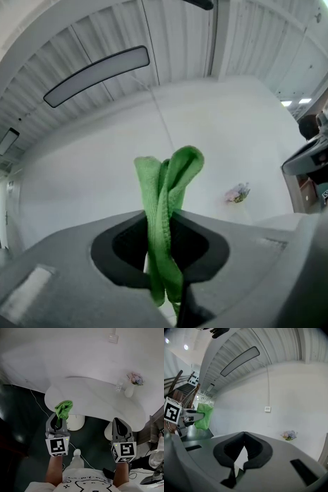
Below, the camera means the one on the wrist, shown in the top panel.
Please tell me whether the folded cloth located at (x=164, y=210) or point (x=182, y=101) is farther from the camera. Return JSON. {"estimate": "point (x=182, y=101)"}
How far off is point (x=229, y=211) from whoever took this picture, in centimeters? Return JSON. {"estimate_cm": 74.9}
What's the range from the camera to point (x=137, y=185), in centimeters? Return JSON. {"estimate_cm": 90.2}
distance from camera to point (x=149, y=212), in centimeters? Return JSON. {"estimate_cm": 8.9}
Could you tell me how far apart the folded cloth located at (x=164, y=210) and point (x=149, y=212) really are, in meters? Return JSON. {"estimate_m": 0.013}
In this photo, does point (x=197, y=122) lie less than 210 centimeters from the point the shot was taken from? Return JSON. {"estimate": true}
